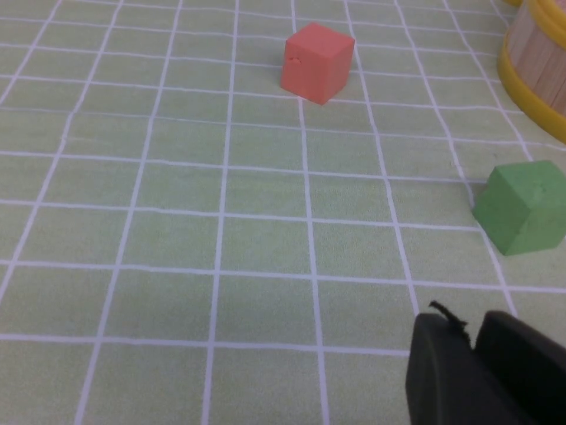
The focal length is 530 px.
Q1. Pixel column 178, row 352 and pixel column 280, row 27: how much farther off is the second one?
[1] 4.1 inches
[2] 8.7 inches
[3] 0.9 inches
[4] 1.9 inches
A1. 2

Q2. From the camera, how far is pixel column 495, row 233?
[1] 5.3 inches
[2] 11.5 inches
[3] 2.4 inches
[4] 25.2 inches
A2. 2

Q3. How do pixel column 29, row 372 and pixel column 562, row 320 compare, which is closer to the camera?
[1] pixel column 562, row 320
[2] pixel column 29, row 372
A3. 2

